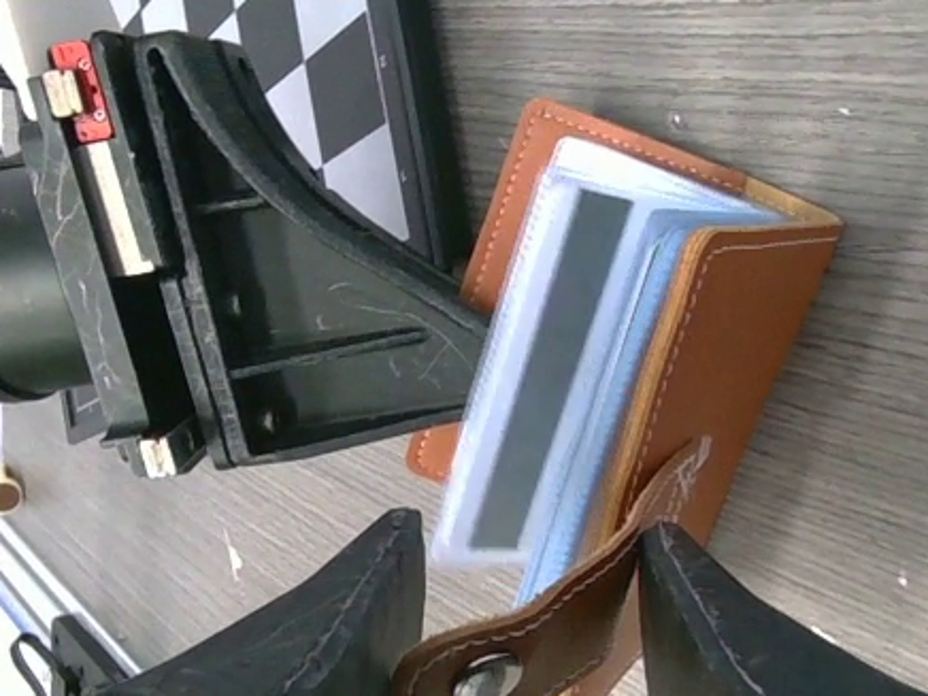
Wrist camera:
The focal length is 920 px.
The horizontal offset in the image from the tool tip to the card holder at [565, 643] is 0.6 cm to the right.
